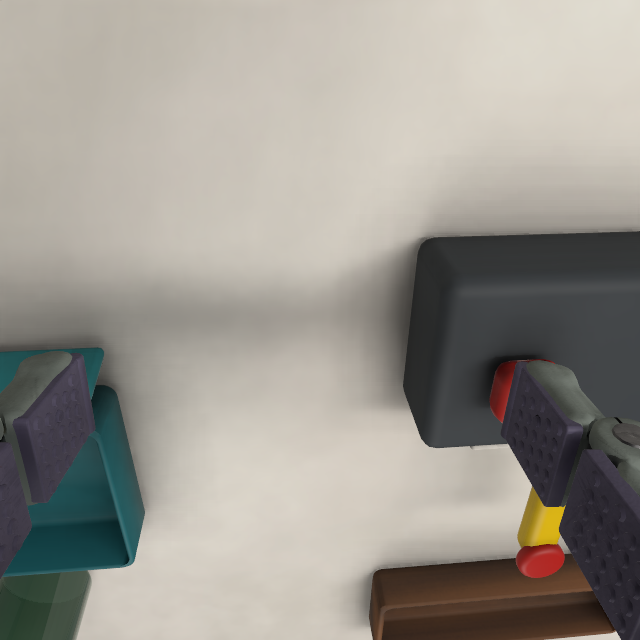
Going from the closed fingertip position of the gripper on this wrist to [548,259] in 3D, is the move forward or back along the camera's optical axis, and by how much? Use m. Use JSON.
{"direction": "forward", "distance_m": 0.081}

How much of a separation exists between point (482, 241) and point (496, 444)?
0.094 m

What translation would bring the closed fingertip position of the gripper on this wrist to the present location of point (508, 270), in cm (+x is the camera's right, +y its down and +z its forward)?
(7.8, -3.8, 7.2)

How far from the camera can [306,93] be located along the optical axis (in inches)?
8.25

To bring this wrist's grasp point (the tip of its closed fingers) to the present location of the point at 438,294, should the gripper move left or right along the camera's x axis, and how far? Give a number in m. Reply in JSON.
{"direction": "right", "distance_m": 0.051}

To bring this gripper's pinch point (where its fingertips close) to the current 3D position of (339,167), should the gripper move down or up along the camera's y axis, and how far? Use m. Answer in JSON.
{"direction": "up", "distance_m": 0.082}

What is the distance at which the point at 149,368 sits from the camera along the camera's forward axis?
0.268 metres

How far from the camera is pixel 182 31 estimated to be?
195 millimetres

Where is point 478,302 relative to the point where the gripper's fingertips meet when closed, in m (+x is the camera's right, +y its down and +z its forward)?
(0.065, -0.025, 0.069)

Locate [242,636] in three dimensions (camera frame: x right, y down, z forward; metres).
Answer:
(-0.057, 0.234, 0.399)

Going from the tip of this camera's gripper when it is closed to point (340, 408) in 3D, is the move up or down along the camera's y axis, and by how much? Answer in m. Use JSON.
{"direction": "down", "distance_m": 0.029}

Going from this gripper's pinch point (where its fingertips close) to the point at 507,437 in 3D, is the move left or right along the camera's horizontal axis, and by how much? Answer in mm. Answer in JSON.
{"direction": "right", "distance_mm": 53}

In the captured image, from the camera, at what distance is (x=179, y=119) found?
210mm

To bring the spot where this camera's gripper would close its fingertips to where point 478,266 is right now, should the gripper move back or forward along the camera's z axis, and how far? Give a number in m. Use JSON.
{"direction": "forward", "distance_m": 0.075}

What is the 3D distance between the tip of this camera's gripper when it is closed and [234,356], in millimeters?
136

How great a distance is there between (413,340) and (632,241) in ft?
0.343

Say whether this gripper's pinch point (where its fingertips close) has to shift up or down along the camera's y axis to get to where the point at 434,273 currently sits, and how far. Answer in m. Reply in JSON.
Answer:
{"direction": "up", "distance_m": 0.038}

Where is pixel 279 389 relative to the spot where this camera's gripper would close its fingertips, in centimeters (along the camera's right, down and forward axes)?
(-1.7, 1.8, 14.4)

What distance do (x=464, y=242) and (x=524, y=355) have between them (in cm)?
5.4

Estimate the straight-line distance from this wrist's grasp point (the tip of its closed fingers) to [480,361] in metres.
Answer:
0.109
